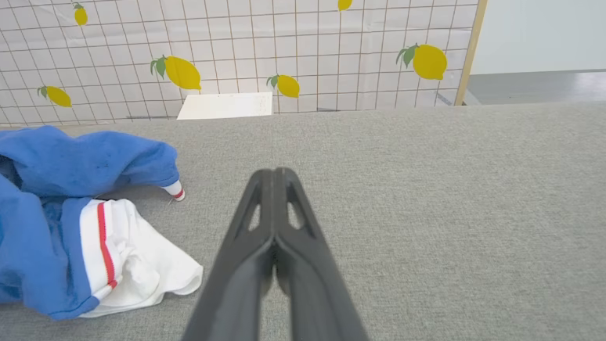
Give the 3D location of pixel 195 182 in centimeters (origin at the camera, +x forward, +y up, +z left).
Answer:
(33.4, -1.0, 9.6)

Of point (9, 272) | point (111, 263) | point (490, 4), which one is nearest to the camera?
point (9, 272)

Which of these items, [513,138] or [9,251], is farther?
[513,138]

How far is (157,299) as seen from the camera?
0.785 feet

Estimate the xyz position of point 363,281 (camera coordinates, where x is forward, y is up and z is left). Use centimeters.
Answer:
(25.5, -7.1, -3.8)

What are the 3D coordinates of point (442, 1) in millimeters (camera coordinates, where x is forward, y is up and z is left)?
(837, 364, -298)

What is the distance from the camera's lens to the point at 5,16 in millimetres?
777

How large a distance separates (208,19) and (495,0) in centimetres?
74.0

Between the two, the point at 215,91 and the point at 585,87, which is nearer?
the point at 215,91

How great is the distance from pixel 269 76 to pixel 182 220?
0.68m

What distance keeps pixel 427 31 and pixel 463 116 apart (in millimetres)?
520

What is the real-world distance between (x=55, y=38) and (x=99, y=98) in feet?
0.57

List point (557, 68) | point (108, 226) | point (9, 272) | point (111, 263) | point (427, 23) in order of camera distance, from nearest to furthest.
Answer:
point (9, 272) → point (111, 263) → point (108, 226) → point (427, 23) → point (557, 68)

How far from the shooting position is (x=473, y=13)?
2.812 feet

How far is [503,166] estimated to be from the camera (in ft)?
1.15

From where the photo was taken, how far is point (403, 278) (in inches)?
10.09

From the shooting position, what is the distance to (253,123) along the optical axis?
423 mm

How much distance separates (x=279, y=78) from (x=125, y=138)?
2.223 ft

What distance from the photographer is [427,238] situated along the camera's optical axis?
0.28m

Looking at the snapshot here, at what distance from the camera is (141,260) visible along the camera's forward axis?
0.24 metres

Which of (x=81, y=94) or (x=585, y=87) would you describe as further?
(x=585, y=87)

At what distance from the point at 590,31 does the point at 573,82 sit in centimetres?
15.3

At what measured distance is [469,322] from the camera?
235 mm
